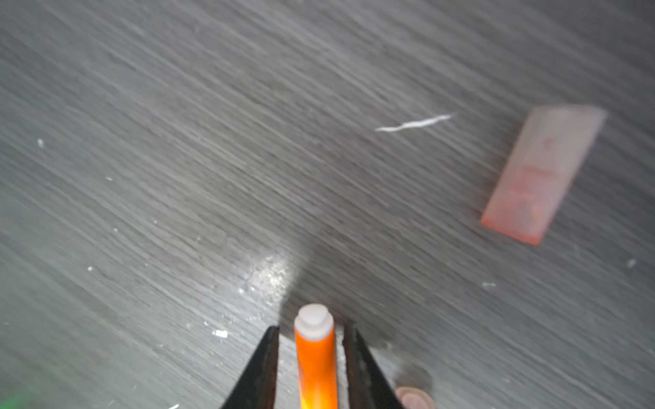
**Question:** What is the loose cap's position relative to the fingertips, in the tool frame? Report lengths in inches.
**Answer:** 2.6 inches right, 2.6 inches up, 0.1 inches back

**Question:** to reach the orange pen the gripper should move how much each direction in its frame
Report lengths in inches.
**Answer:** 0.1 inches right, 0.0 inches down, 0.4 inches back

